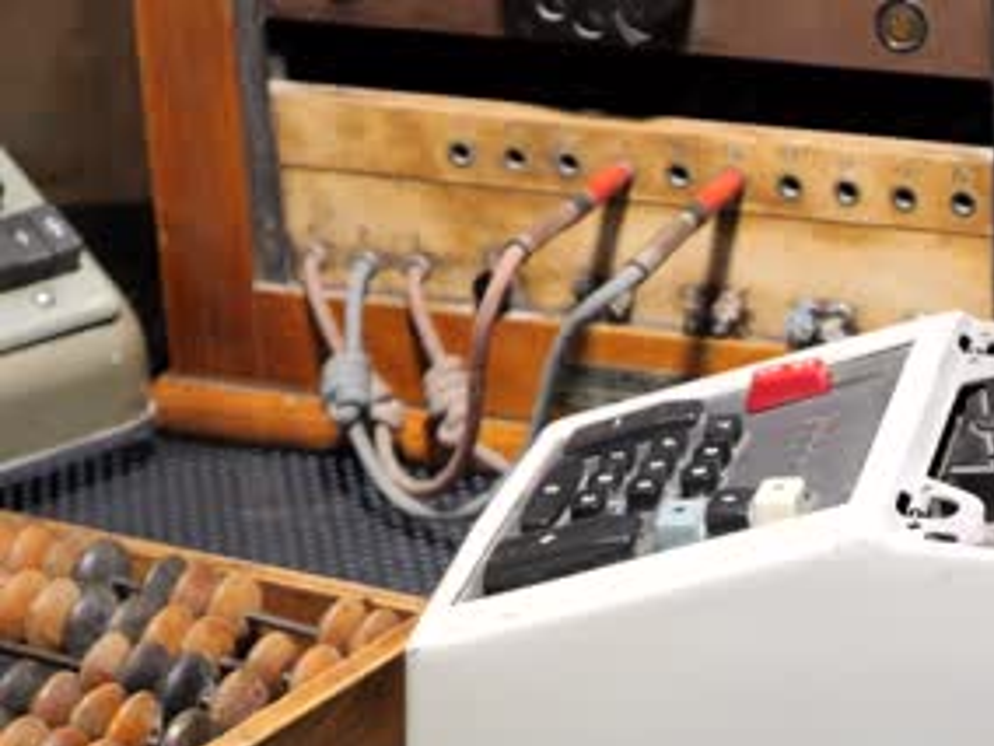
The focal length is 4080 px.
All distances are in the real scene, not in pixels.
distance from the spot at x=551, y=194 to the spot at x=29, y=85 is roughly 0.9 feet
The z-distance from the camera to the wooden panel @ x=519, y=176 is 5.2 feet.
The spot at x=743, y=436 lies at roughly 4.6 feet from the camera.
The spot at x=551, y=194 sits 5.2 feet from the camera.
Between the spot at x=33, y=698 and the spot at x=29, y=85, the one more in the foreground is the spot at x=33, y=698.
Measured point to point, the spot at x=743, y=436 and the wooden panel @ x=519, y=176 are 0.8 feet apart.
